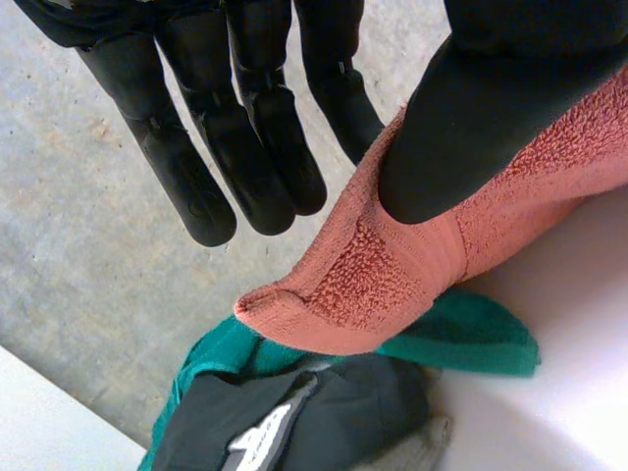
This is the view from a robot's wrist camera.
Input: In terms of depth, which comes first from the camera: the spot at (385, 432) or the spot at (382, 383)?
Output: Should be the spot at (385, 432).
Input: What's the camera depth reading for the spot at (247, 444)?
Output: Estimated at 260 millimeters.
Input: The spot at (247, 444) and the spot at (586, 243): distance?
Output: ~276 millimeters
Input: Guess how far the spot at (586, 243) is from the lens.
Output: Approximately 274 millimeters.
Input: The spot at (476, 412) or the spot at (70, 291), farther from camera?
Output: The spot at (70, 291), I'd say.
